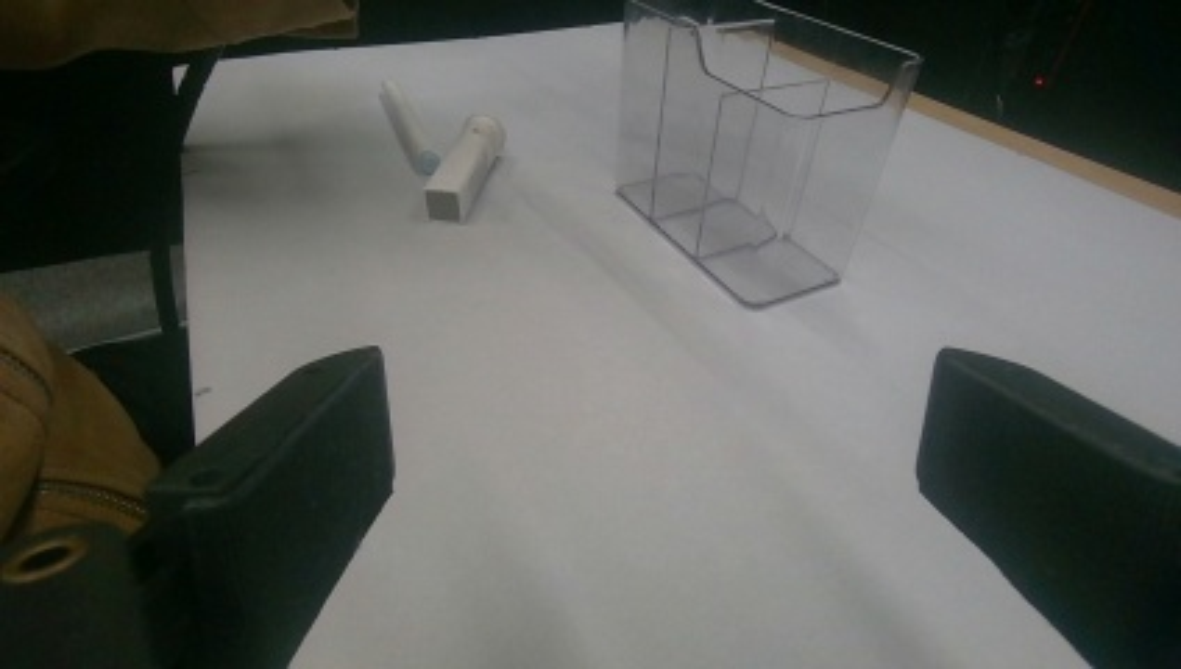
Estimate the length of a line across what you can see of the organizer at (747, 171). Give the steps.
Physical size ~ 12.8 cm
Edge pixels: (623, 106), (873, 194)
Apparent size = sqrt((873 - 623)**2 + (194 - 106)**2) = 265 px
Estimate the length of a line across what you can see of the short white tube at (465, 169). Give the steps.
Physical size ~ 2.3 cm
Edge pixels: (445, 158), (484, 180)
Apparent size = sqrt((484 - 445)**2 + (180 - 158)**2) = 45 px
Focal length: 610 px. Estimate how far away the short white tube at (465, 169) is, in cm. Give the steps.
Depth = focal length * physical size / apparent size = 610 * 2.3 / 45 = 31.2 cm
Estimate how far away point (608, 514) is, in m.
0.187
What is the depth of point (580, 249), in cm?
30.2
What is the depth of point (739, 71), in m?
0.293
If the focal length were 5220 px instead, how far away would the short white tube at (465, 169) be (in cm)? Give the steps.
Depth = focal length * physical size / apparent size = 5220 * 2.3 / 45 = 266.8 cm
